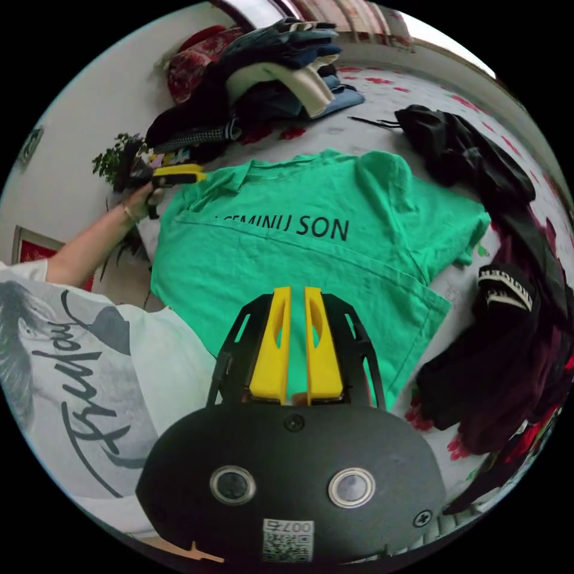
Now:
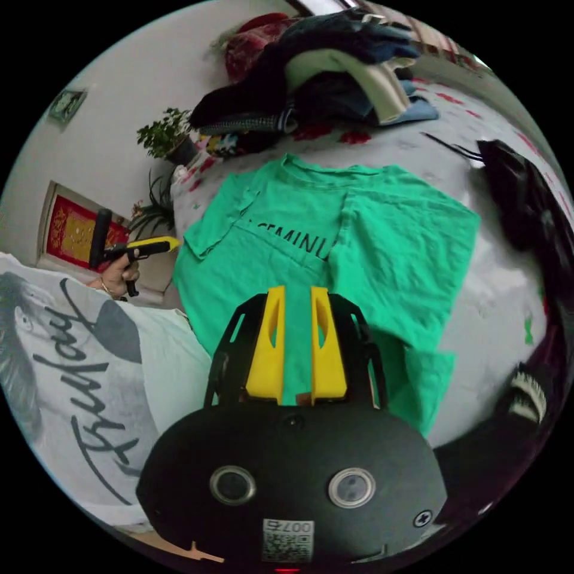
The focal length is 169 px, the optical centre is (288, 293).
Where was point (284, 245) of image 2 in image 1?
[250, 228]
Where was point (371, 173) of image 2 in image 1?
[310, 159]
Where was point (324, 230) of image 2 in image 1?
[280, 209]
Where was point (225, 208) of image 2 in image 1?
[192, 211]
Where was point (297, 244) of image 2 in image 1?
[260, 225]
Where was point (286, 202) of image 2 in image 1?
[245, 195]
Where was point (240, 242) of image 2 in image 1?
[210, 235]
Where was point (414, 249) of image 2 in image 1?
[354, 206]
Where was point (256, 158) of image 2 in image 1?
[211, 165]
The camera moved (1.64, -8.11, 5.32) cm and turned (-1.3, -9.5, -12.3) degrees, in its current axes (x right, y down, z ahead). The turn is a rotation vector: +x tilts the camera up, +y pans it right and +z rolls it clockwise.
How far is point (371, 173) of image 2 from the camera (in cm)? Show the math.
In image 1: (310, 159)
Lens distortion: too large to triangulate
Estimated depth ≈ 31.0 cm
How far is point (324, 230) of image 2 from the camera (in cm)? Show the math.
In image 1: (280, 209)
Lens distortion: too large to triangulate
Estimated depth ≈ 32.7 cm
